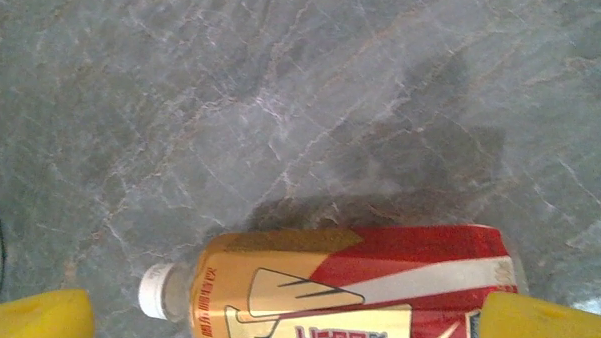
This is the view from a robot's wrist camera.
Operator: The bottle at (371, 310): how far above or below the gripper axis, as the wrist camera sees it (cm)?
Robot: 4.3 cm down
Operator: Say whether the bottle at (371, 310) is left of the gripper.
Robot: No
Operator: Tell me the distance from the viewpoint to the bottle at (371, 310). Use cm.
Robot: 14.8 cm
